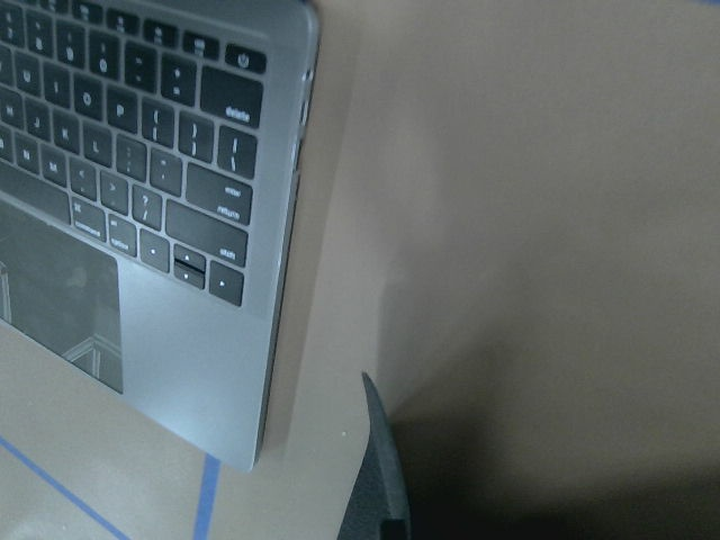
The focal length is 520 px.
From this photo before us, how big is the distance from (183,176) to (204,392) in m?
0.103

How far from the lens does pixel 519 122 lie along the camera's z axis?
147mm

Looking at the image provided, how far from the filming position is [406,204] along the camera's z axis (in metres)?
0.172

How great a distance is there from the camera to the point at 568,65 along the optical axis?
0.448 ft

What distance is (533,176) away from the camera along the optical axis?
0.150 metres

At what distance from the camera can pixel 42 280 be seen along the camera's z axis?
0.275 meters

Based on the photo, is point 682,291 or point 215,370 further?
point 215,370

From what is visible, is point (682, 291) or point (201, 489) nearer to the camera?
point (682, 291)

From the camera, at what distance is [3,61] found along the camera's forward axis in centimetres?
22.7

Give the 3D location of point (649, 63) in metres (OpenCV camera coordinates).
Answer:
(0.072, -0.051, 0.128)

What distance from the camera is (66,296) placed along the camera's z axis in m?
0.269

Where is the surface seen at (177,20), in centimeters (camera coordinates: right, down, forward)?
(-6.3, -8.6, 17.9)

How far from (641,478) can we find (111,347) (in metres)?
0.242

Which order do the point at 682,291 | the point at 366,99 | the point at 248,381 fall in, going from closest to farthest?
the point at 682,291 → the point at 366,99 → the point at 248,381

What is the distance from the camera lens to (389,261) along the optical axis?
0.599 feet

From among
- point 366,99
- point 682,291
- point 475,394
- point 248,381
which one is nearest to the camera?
point 682,291

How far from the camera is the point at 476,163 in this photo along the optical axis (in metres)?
0.157

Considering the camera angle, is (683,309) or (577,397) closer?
(683,309)

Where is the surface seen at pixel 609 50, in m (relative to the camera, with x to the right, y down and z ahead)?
(0.063, -0.055, 0.131)

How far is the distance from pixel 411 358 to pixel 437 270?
0.038 metres

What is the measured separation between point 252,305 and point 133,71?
10.0 centimetres

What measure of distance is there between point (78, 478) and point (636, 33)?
0.399 metres

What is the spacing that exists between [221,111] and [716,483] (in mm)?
201
